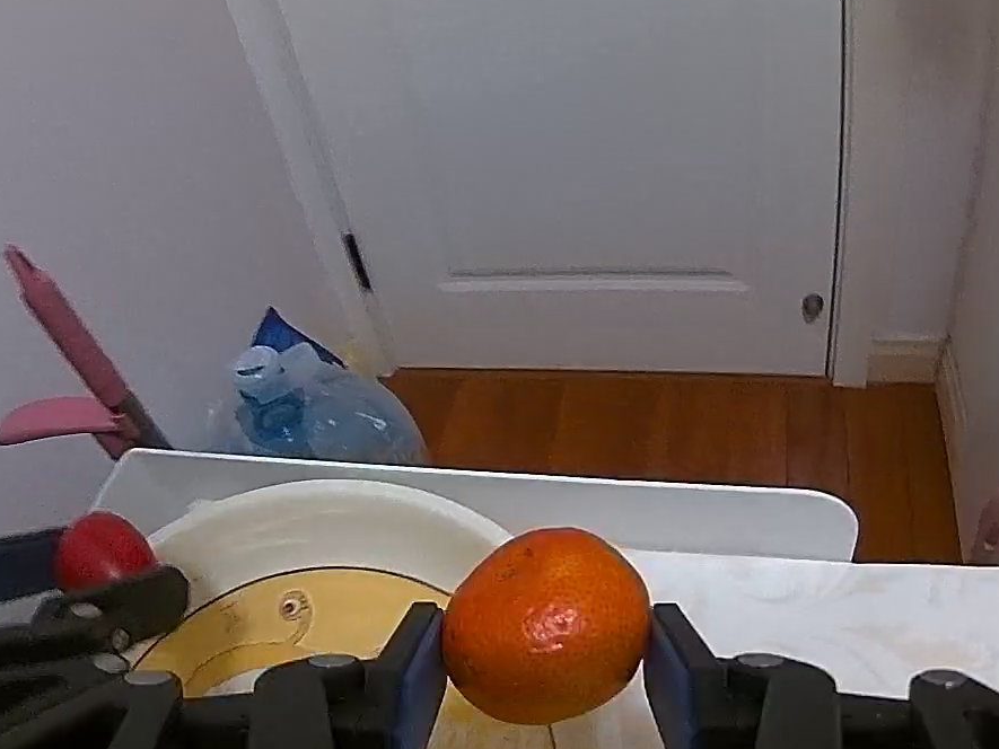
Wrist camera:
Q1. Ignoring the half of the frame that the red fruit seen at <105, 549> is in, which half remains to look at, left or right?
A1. right

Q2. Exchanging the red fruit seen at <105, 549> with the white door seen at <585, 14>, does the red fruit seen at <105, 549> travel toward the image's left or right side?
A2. right

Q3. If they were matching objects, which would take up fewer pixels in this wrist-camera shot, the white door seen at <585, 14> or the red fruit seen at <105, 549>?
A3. the white door

